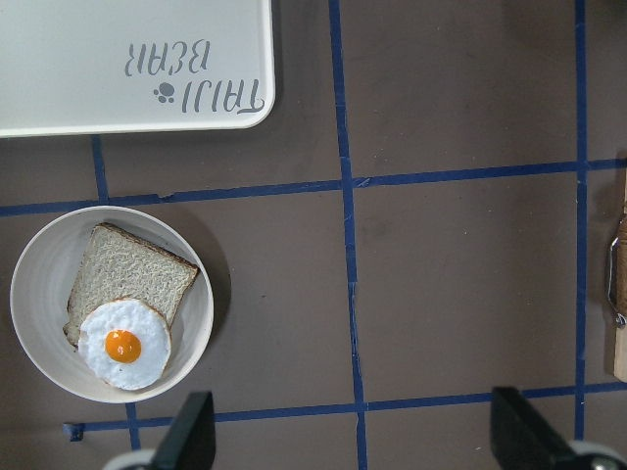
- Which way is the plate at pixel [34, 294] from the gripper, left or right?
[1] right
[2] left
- 2
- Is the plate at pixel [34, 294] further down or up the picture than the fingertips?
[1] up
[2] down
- 1
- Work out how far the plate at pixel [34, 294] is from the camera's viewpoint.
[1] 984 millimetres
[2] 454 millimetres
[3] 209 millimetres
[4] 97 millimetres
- 2
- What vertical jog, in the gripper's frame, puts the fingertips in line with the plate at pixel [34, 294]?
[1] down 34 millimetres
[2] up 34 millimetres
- 1
